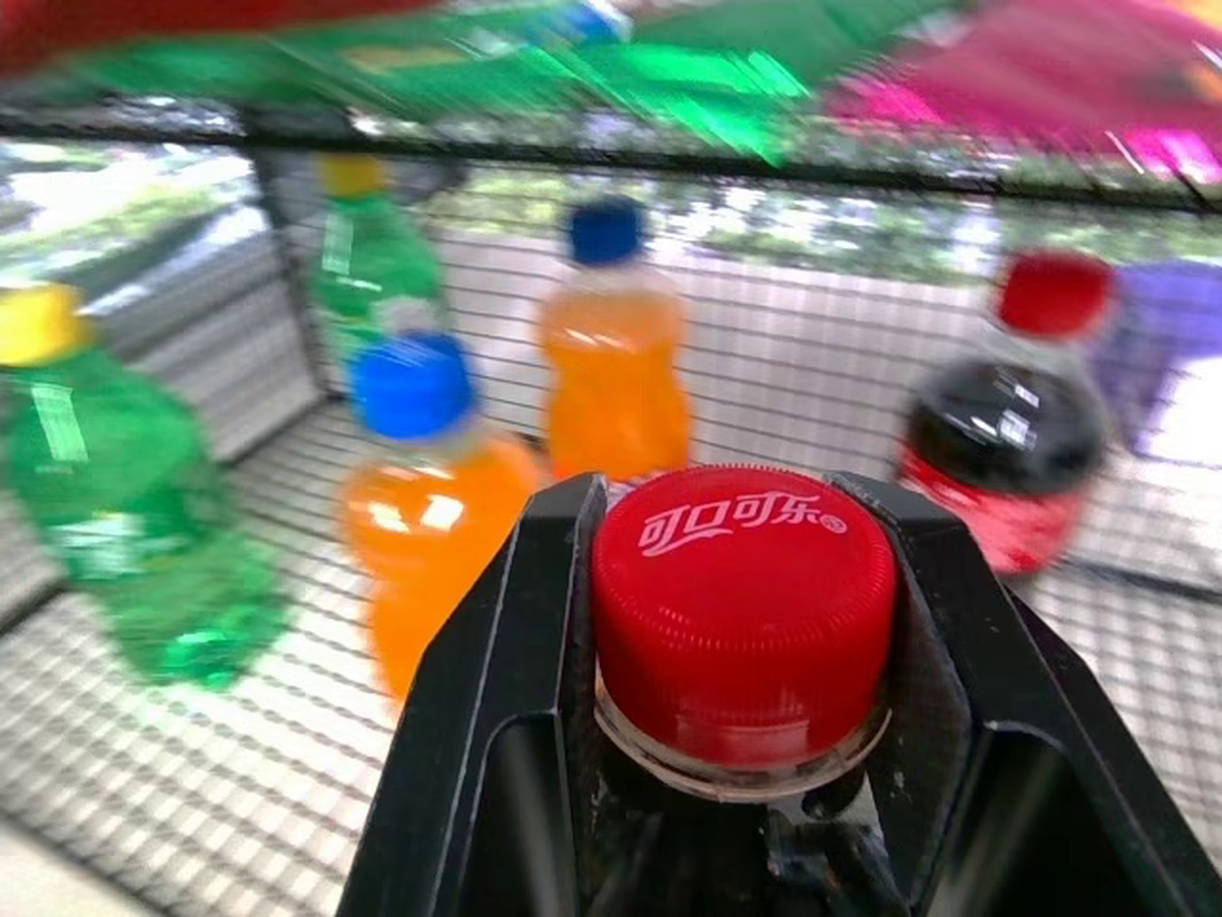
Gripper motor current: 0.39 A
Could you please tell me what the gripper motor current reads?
0.39 A
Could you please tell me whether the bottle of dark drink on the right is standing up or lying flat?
Standing upright
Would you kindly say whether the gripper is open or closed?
Closed around a capped bottle
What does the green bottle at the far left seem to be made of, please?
It seems to be made of see-through green plastic.
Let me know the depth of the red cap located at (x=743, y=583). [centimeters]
~7.1cm
